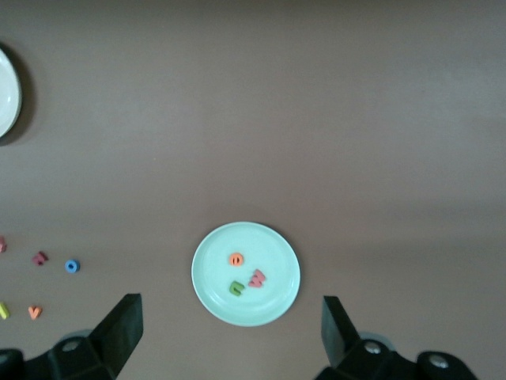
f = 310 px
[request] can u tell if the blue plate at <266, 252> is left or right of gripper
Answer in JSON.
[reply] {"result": "right"}
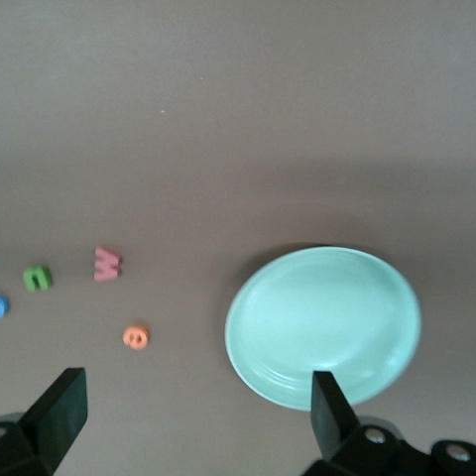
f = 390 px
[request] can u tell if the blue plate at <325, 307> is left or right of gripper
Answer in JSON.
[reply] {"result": "right"}
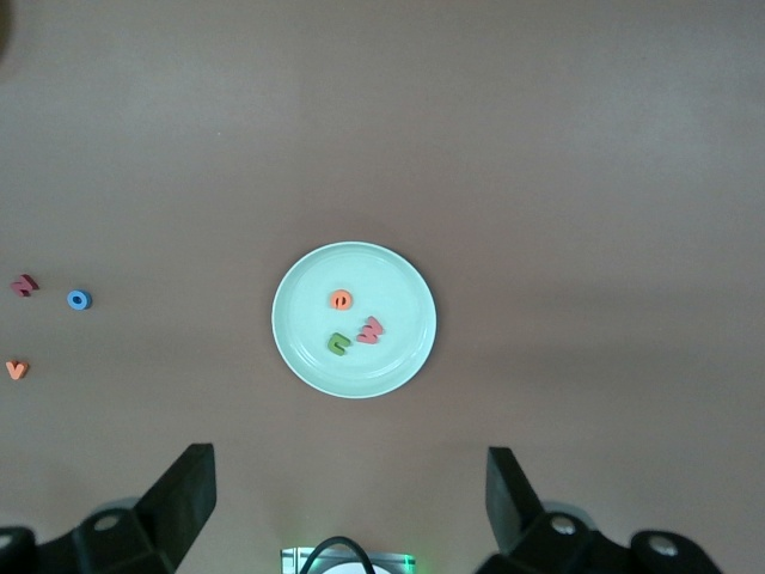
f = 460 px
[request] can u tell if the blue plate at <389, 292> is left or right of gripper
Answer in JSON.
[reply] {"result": "right"}
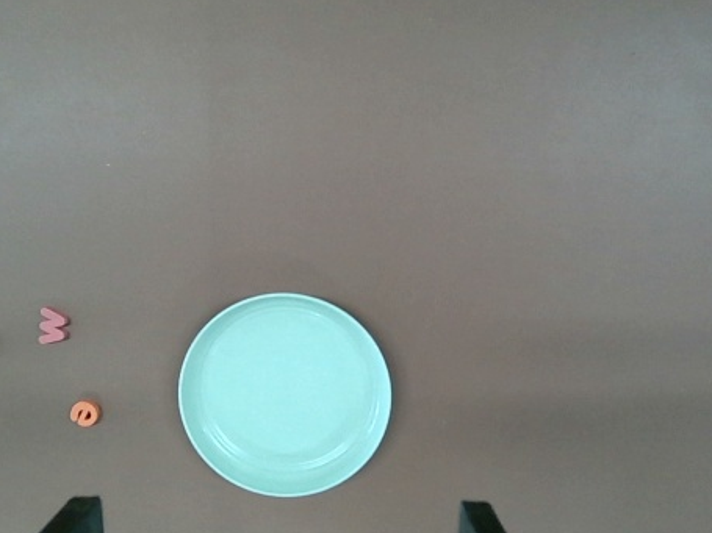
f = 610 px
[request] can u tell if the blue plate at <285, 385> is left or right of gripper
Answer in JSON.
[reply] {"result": "left"}
